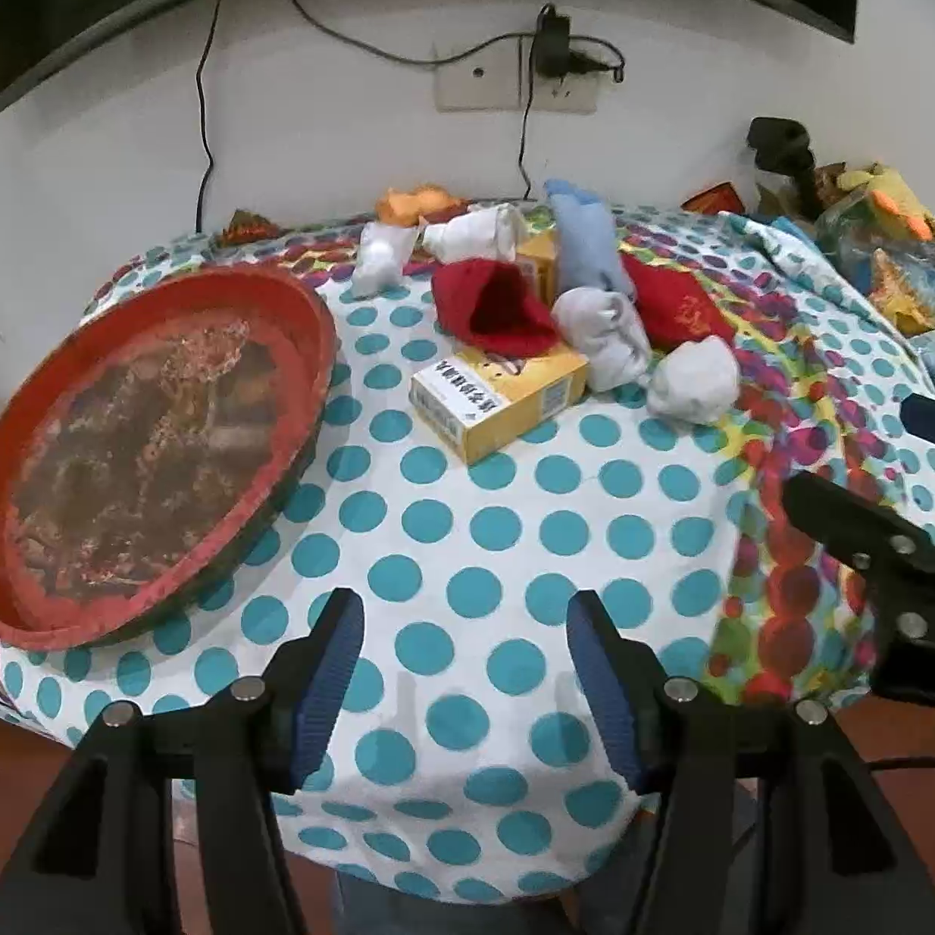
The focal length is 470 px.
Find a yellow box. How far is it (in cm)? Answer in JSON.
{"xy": [481, 403], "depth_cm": 22.9}
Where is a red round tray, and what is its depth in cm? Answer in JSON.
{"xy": [85, 488], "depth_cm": 24.1}
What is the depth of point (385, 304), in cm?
33.9
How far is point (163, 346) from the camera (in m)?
0.328
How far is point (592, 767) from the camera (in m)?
0.152
